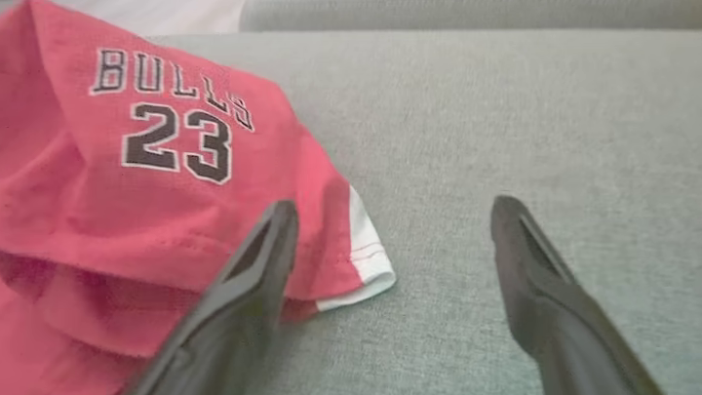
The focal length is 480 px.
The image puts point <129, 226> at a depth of 0.155 m.
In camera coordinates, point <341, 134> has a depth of 0.257 m.
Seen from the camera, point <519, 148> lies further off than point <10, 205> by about 0.071 m.
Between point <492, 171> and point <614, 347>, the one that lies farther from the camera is point <492, 171>.
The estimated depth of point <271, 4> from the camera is 0.574 m.
